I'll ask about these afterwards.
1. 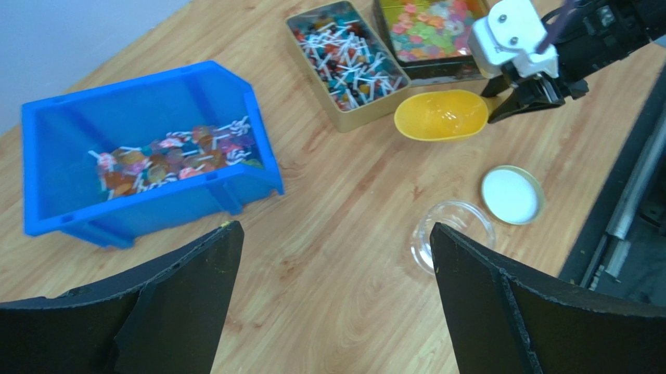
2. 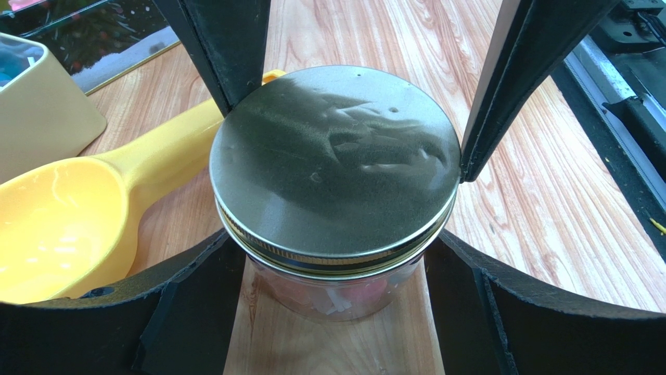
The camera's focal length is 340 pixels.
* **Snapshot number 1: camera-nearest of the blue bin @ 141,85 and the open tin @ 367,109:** the blue bin
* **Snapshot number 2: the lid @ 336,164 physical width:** 7.5 centimetres
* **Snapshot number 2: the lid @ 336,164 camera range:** 10.1 centimetres
